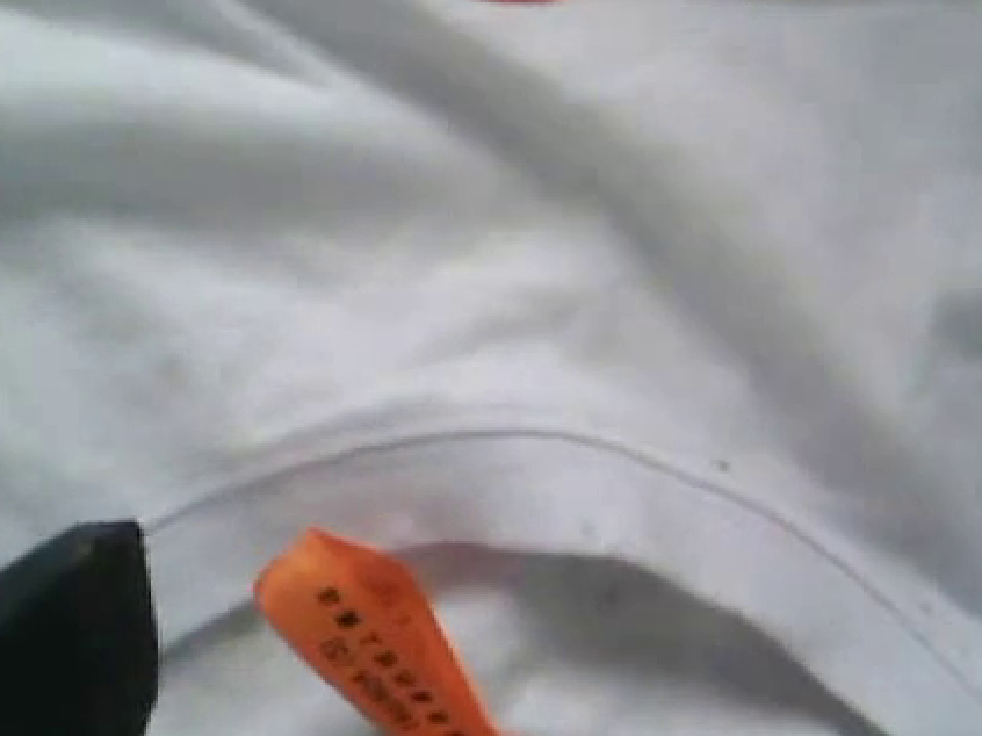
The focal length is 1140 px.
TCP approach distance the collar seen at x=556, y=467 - 6 cm
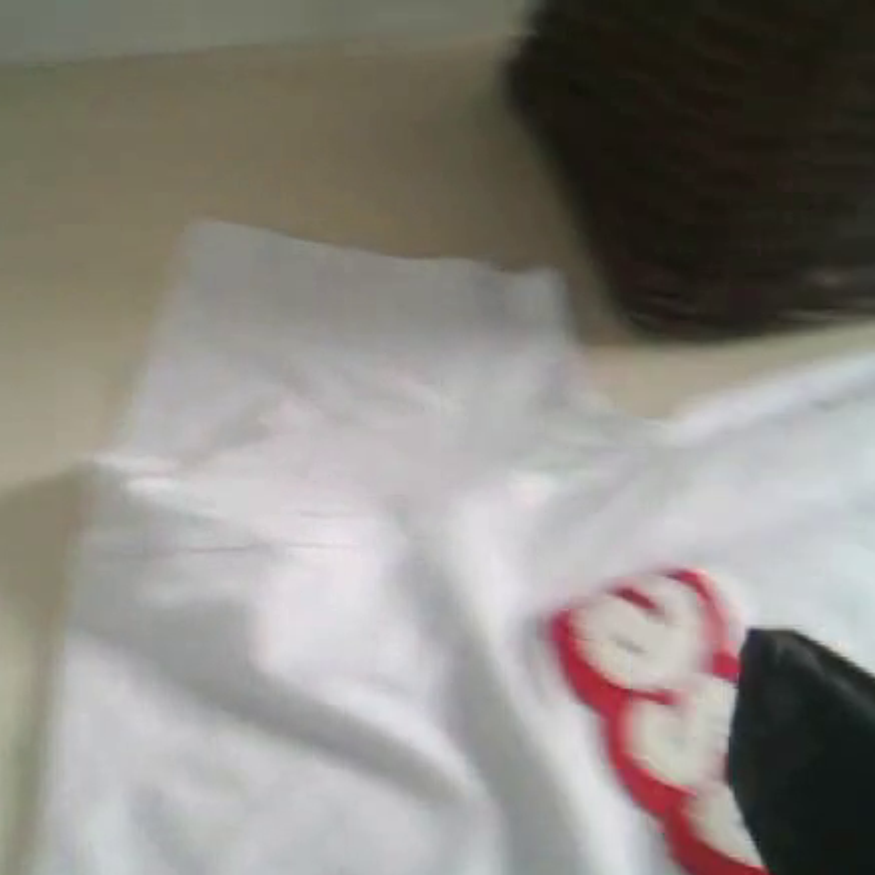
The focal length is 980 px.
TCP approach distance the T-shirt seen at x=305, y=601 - 19 cm
